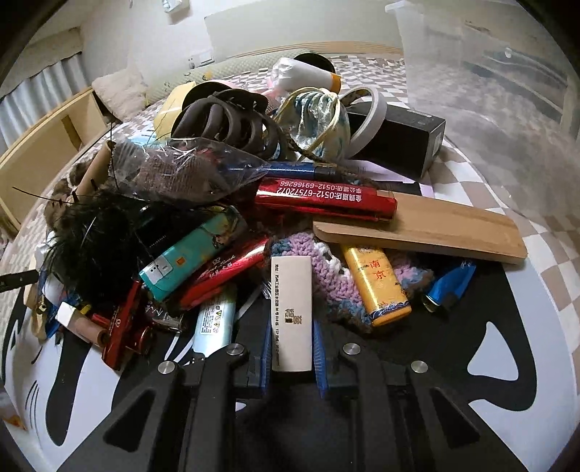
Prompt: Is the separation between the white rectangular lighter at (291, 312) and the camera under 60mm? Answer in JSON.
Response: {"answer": false}

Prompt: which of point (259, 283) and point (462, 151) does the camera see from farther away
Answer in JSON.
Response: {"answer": "point (462, 151)"}

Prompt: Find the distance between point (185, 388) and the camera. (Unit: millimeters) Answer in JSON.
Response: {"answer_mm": 62}

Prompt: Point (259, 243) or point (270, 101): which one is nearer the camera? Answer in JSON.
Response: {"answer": "point (259, 243)"}

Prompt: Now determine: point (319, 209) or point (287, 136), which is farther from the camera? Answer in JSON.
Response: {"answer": "point (287, 136)"}

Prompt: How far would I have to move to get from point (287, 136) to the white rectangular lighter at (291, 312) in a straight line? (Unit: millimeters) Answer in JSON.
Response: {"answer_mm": 126}

